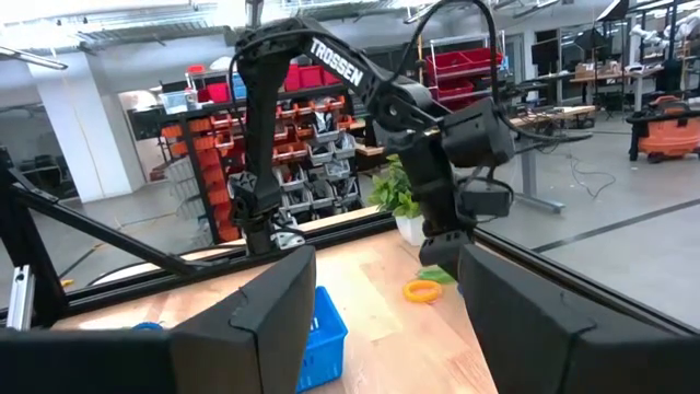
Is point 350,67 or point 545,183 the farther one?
point 545,183

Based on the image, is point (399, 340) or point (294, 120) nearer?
point (399, 340)

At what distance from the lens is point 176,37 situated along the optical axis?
179.44 inches

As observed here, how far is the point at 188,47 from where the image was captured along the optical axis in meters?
4.670

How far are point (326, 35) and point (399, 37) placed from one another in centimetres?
502.1

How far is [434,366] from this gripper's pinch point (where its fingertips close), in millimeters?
305

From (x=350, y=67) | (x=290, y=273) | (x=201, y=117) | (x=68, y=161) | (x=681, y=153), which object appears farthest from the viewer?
(x=68, y=161)

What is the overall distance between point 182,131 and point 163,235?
120.5 cm

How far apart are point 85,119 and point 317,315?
5.453 m

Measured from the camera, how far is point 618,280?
1.812 m

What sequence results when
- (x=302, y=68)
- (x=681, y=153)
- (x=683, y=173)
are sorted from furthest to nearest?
(x=681, y=153)
(x=683, y=173)
(x=302, y=68)

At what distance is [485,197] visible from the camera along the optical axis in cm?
41.2

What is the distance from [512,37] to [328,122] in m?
4.007

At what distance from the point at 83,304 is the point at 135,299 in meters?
0.081

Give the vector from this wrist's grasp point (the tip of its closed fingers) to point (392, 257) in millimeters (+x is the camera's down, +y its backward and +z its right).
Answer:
(87, -504, 61)

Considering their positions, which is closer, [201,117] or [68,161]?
[201,117]

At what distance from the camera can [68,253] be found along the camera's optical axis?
11.449ft

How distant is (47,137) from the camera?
453.6cm

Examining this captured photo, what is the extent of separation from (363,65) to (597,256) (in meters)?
2.217

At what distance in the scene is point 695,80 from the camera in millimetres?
4080

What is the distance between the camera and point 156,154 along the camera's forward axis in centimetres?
500.9

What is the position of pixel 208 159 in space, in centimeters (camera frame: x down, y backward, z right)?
(-26.5, -246.3, -100.4)

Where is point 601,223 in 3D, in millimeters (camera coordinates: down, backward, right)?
(188, -2434, 1747)

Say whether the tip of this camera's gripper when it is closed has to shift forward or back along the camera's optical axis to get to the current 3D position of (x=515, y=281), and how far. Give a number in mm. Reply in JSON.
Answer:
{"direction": "back", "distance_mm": 32}

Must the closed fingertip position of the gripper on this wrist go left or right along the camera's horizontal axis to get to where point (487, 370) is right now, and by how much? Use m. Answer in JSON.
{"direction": "right", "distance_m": 0.122}

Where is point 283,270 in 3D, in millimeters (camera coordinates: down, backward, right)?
(18, -84, -16)

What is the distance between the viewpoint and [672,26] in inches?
162.61
